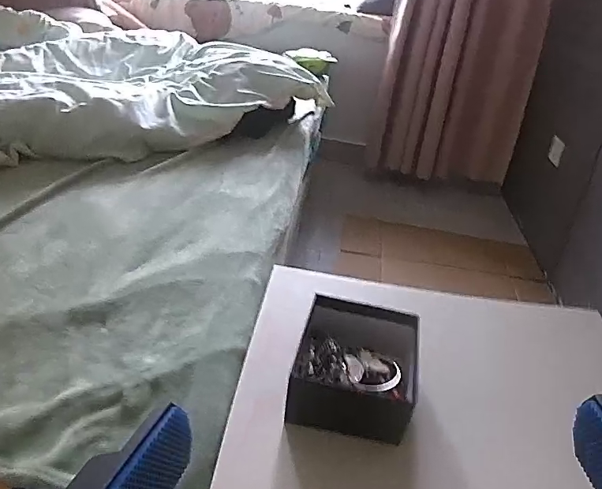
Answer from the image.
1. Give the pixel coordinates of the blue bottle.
I can't answer that: there isn't a blue bottle in the photo.
